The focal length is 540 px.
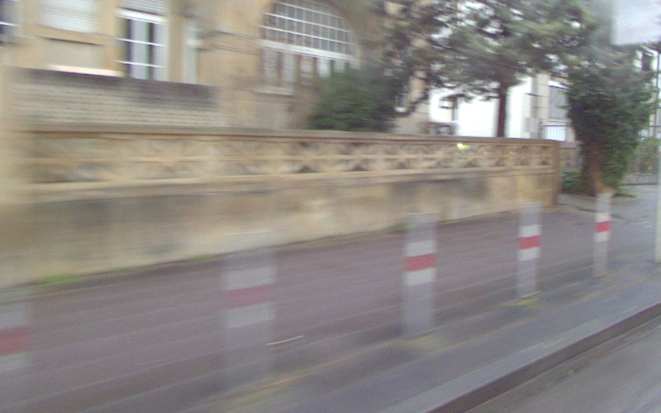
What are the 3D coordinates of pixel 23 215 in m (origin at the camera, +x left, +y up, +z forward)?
(2.62, -0.07, 4.80)

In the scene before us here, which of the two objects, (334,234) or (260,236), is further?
(334,234)

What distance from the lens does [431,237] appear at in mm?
7464

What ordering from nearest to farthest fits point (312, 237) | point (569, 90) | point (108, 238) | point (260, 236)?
point (108, 238)
point (260, 236)
point (312, 237)
point (569, 90)

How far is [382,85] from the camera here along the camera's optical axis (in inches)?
453

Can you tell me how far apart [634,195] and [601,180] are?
1209 millimetres

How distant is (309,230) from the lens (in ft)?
22.9

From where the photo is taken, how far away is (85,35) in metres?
10.5

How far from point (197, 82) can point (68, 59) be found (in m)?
2.63

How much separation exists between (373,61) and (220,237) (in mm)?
5967

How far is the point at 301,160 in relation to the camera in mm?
6814

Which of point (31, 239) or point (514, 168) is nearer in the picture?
point (31, 239)

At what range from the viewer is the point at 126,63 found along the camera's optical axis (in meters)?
11.4

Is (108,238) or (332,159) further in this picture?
(332,159)

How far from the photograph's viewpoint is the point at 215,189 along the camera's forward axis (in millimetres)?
6006

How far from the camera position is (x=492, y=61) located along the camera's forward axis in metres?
8.88

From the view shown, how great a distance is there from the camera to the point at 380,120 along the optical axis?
1232 cm

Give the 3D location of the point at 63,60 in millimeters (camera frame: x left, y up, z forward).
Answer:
(5061, 2674, 10345)

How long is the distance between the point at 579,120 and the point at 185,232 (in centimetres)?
1141

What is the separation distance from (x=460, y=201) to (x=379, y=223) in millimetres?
2056

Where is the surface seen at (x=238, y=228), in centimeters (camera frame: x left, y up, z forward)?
(104, -24, 627)

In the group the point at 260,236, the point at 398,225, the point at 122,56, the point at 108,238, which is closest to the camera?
the point at 108,238

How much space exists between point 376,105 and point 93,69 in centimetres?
569
